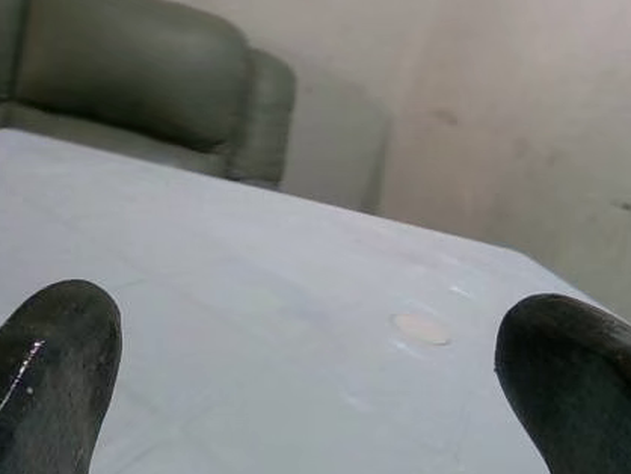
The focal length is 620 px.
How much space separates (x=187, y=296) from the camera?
0.397 meters

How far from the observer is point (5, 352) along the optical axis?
6.9cm

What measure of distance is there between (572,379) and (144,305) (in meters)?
0.311

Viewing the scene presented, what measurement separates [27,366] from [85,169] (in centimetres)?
61.8

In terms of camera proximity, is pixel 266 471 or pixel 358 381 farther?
pixel 358 381

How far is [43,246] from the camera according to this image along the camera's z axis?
0.402 m

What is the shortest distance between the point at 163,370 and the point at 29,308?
224 mm

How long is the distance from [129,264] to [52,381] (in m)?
0.362

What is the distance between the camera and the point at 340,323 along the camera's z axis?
0.438m

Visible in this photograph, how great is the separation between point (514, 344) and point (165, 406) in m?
0.202

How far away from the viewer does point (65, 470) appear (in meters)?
0.075

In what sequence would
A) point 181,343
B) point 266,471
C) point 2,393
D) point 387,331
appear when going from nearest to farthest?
point 2,393
point 266,471
point 181,343
point 387,331

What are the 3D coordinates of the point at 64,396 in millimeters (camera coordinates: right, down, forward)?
(-31, 20, 73)

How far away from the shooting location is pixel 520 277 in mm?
760

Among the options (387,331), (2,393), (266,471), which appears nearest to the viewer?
(2,393)

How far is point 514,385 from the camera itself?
0.101 metres

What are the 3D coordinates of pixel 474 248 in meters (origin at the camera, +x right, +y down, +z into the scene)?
(0.214, 0.016, 0.846)

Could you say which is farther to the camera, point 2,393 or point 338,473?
point 338,473

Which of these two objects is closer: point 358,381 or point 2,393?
point 2,393

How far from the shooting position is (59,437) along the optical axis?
0.235 ft

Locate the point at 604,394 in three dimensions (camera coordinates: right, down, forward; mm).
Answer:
(36, 20, 78)

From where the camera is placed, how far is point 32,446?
64 mm

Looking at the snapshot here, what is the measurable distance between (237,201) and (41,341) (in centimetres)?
65.6
